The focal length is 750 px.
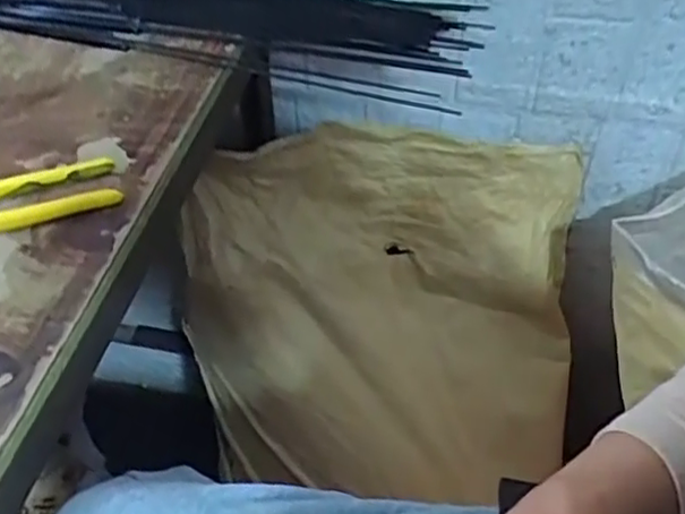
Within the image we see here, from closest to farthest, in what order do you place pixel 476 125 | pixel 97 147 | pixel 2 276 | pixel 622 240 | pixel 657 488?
pixel 657 488 → pixel 2 276 → pixel 97 147 → pixel 622 240 → pixel 476 125

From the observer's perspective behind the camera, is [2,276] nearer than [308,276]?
Yes

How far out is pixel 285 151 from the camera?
29.36 inches

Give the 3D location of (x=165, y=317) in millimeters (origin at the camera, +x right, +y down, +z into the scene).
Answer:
(-257, 88, 1074)

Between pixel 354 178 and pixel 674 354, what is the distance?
33.9 cm

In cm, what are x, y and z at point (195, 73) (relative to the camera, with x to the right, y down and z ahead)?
(-11.9, -14.9, 59.9)

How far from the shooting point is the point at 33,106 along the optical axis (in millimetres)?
591

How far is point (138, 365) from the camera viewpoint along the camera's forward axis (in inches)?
44.81

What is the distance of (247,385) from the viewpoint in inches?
32.11

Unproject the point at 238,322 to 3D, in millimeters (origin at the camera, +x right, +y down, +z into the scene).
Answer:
(-111, 69, 787)

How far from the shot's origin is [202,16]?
2.131 feet

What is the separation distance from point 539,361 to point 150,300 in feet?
1.818

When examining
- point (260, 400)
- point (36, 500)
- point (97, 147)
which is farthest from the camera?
point (36, 500)

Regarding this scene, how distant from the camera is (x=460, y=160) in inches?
28.76

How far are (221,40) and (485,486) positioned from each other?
543 millimetres

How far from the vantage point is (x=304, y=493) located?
451 mm

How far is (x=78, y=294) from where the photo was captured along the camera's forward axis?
45.5cm

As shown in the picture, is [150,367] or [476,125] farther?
[150,367]

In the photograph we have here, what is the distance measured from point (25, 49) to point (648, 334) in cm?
59.2

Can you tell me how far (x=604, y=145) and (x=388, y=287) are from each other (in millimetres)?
252

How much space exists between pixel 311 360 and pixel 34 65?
15.29 inches

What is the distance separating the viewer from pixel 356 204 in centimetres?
78.8

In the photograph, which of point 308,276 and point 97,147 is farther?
point 308,276
